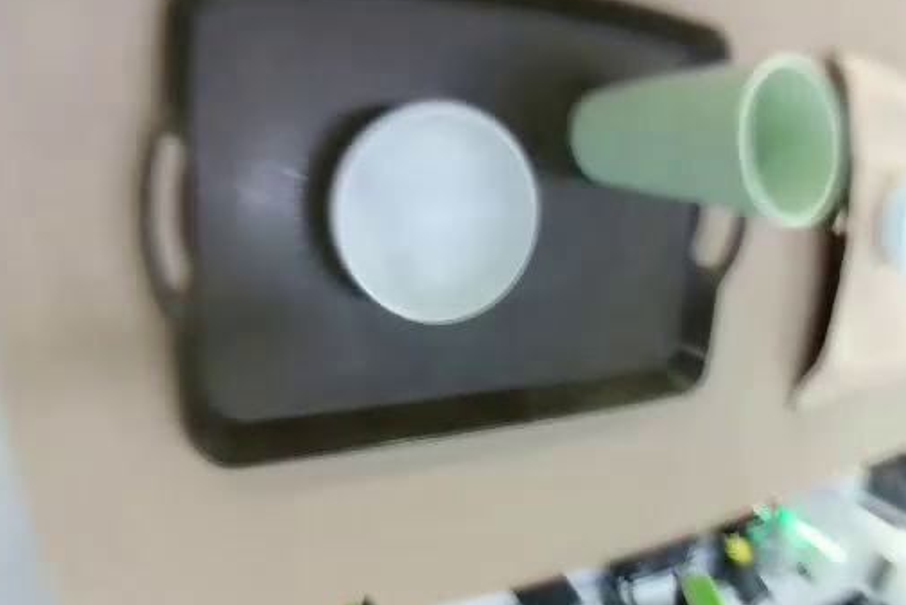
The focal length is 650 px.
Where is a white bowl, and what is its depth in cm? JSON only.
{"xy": [433, 189], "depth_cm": 37.8}
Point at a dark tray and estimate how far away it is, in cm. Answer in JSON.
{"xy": [293, 51], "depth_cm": 32.3}
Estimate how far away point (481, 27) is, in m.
0.375
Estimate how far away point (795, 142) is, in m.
0.331
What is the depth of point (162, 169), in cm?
30.9
